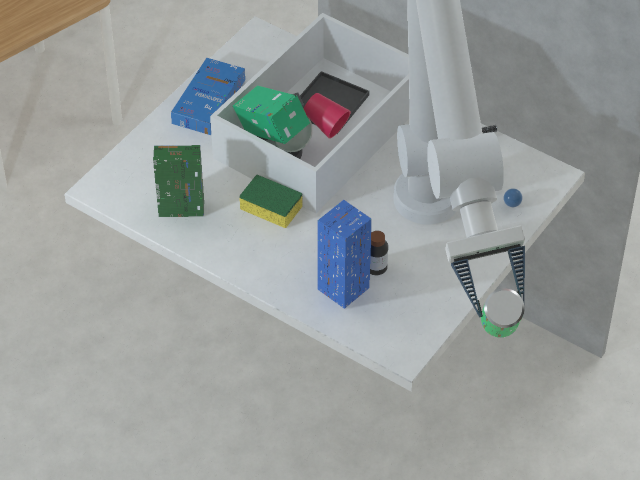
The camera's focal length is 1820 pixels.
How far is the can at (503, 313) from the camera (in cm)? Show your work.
Real size ≈ 6.4 cm
Edges: (484, 304), (519, 320)
Size in pixels = √((519 - 484)² + (320 - 304)²) = 38 px
Distance = focal length · real size / size in pixels = 1820 · 6.4 / 38 = 306.5 cm
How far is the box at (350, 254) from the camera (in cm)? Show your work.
Real size ≈ 9.7 cm
Edges: (318, 254), (370, 254)
Size in pixels = 370 - 318 = 52 px
Distance = focal length · real size / size in pixels = 1820 · 9.7 / 52 = 339.5 cm
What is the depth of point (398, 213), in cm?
361.8
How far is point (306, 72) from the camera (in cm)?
387.5
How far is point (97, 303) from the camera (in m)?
4.612
